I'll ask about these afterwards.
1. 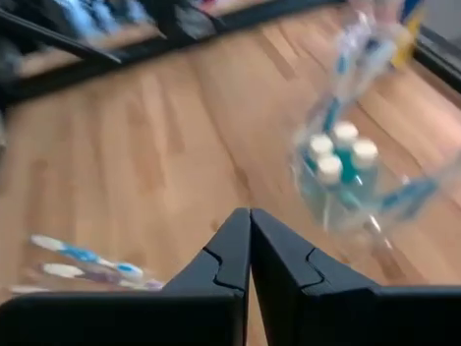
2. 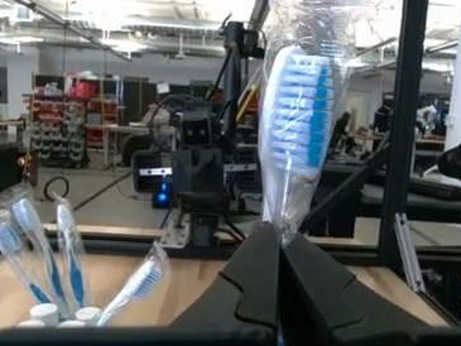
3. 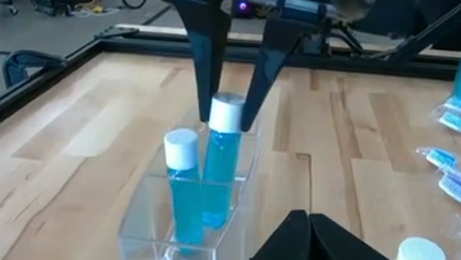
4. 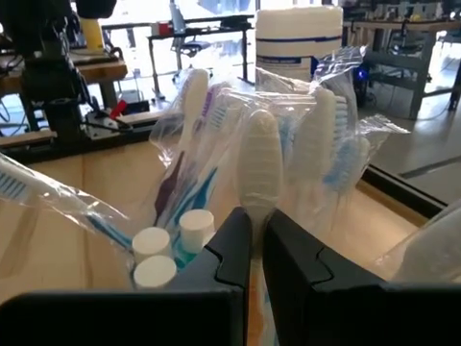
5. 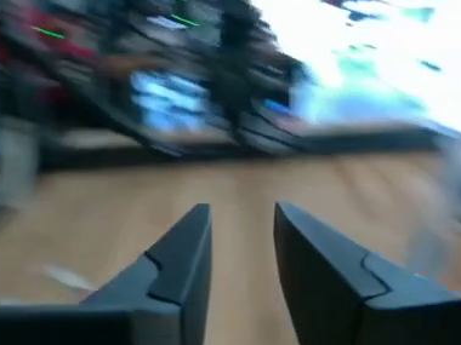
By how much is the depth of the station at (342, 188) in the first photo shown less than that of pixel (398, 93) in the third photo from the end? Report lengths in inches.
10.8in.

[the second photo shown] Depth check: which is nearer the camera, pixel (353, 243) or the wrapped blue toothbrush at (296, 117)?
The wrapped blue toothbrush at (296, 117).

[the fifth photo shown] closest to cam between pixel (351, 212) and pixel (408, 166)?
Pixel (351, 212).

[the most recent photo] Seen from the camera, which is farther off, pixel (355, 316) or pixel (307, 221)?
Pixel (307, 221).

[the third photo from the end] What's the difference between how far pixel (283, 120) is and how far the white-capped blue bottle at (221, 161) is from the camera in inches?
10.1in.

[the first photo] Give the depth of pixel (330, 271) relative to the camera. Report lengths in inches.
2.6in.

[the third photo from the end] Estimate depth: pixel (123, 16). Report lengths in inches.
146.7in.

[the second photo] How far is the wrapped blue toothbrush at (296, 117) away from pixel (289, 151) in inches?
0.4in.

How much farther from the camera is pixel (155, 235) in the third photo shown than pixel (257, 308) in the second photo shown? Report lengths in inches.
10.6in.

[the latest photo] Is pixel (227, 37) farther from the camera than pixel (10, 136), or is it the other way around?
Pixel (10, 136).

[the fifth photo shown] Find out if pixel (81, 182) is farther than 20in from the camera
Yes.

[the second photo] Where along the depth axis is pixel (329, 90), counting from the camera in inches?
4.2in.

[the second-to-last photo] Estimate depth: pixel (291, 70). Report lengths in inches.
14.0in.

